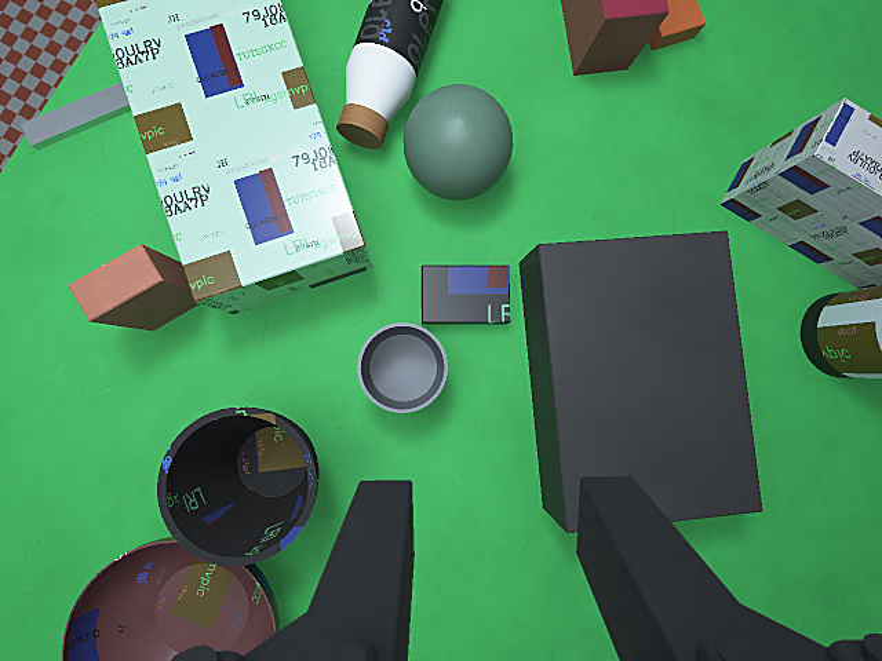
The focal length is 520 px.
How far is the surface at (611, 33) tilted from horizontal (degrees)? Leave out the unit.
90
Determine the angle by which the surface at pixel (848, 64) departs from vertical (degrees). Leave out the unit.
90
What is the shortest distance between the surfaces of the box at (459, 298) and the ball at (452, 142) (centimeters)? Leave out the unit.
4.0
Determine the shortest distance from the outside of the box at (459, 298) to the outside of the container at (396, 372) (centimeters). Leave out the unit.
0.6
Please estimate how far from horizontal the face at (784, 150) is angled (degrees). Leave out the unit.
90
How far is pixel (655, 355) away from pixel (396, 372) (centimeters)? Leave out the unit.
15.6
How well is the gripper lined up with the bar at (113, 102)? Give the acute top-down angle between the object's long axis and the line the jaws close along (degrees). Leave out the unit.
25
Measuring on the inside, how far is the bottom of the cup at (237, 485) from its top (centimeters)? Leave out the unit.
6.8
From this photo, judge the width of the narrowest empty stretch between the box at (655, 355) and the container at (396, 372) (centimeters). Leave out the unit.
5.7
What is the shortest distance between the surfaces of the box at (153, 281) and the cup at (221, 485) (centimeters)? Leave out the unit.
7.2
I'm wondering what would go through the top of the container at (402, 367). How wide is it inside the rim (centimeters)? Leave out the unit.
4.7
